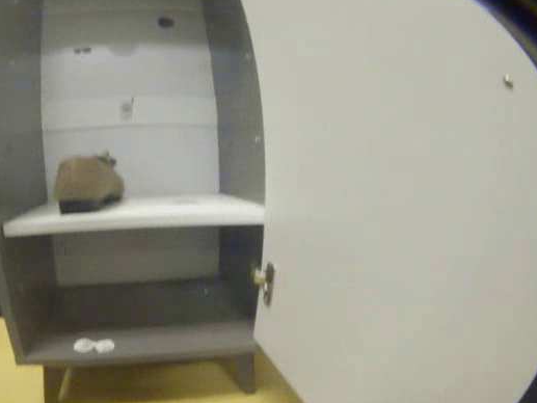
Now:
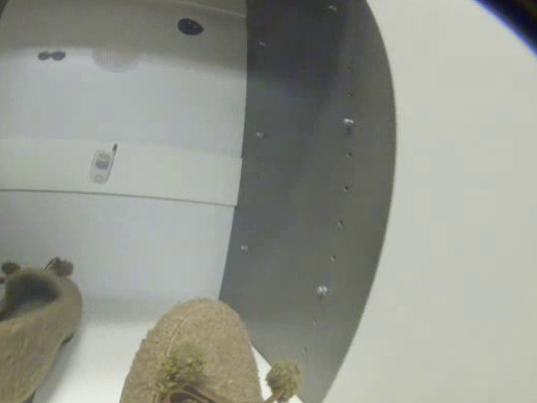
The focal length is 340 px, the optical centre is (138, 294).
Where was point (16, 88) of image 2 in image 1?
[64, 72]
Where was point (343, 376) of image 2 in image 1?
[271, 175]
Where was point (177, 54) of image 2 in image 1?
[161, 40]
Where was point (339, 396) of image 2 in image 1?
[272, 187]
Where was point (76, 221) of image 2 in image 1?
[115, 146]
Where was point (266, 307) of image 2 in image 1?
[240, 174]
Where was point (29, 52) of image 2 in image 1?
[68, 50]
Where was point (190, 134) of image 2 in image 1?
[179, 86]
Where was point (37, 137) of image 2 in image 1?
[83, 98]
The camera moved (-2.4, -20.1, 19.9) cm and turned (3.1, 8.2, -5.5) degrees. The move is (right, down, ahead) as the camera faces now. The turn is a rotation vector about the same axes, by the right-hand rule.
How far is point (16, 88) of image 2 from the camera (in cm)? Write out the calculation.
In image 1: (64, 72)
Lens distortion: too large to triangulate
Estimated depth: about 33.5 cm
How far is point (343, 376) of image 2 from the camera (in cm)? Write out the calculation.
In image 1: (271, 175)
Lens distortion: too large to triangulate
Estimated depth: about 20.7 cm
